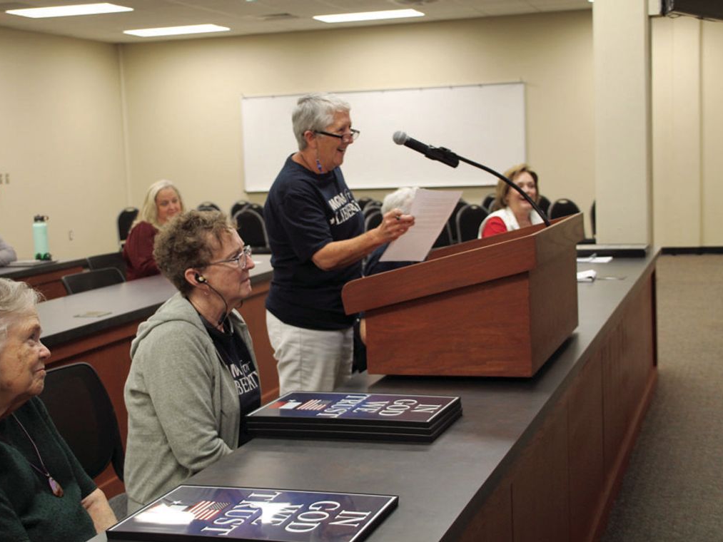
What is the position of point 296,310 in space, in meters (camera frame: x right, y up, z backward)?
(-0.22, -0.13, -3.06)

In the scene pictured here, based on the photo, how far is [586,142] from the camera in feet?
36.9

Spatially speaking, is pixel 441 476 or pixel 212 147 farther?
pixel 212 147

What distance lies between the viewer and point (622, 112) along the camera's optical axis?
17.9 ft

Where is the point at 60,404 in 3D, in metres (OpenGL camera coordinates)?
(-0.80, -0.36, -2.43)

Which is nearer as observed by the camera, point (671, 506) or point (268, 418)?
point (268, 418)

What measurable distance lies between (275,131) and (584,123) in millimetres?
4004

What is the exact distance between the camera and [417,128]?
11622mm

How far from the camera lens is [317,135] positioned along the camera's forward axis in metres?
2.98

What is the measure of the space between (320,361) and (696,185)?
920 centimetres

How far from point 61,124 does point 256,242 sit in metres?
3.88

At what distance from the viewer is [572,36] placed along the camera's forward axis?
11.1 m

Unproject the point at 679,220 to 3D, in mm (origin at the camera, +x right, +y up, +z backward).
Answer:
(3897, 625, -11211)

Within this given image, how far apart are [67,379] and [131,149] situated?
1095cm

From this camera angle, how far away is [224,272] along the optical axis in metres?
2.27

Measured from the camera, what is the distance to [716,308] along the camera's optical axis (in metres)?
7.69

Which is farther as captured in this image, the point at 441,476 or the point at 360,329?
the point at 360,329

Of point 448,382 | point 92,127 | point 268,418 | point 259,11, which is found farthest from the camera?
point 92,127

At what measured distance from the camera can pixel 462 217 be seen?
8146 mm

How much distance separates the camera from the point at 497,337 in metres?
2.19

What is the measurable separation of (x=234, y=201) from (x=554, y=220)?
9.87 m

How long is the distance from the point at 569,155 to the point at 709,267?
2201 millimetres

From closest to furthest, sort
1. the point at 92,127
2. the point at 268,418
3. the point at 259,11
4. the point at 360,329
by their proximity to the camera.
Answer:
the point at 268,418 < the point at 360,329 < the point at 259,11 < the point at 92,127
